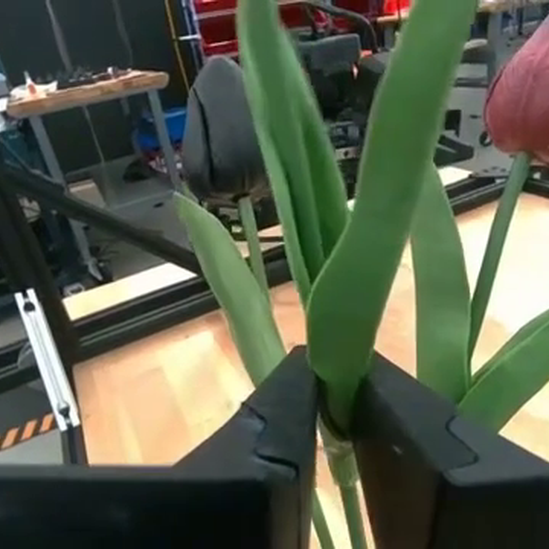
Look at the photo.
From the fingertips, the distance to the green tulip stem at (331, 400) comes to 0.6 inches.
